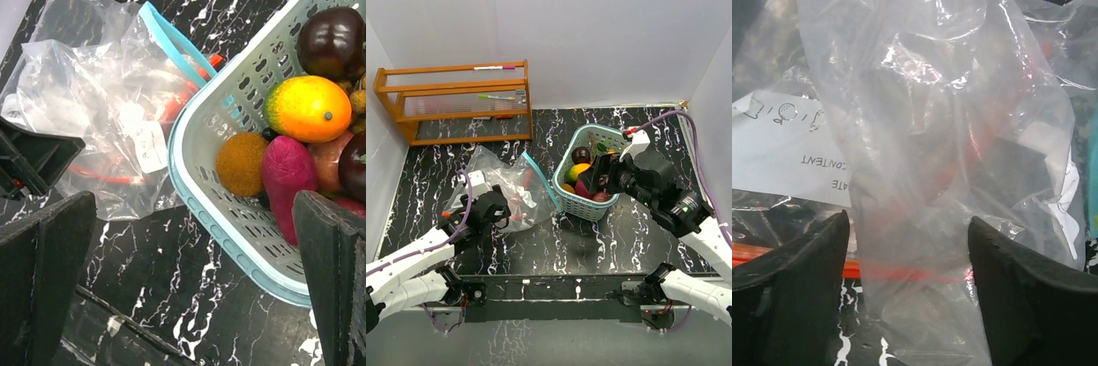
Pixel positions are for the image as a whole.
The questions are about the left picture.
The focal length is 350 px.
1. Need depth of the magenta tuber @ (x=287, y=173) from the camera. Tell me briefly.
27.9cm, roughly.
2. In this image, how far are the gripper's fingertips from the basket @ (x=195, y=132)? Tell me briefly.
Around 15.6cm to the basket @ (x=195, y=132).
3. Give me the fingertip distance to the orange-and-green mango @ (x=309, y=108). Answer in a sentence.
Distance is 15.5cm.
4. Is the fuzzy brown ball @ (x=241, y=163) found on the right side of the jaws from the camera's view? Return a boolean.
True
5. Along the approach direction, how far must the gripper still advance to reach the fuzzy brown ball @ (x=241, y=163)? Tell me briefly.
11.3cm from the fingertips.
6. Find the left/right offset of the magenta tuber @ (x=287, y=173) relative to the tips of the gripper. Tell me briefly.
Should be 6.9cm to the right.
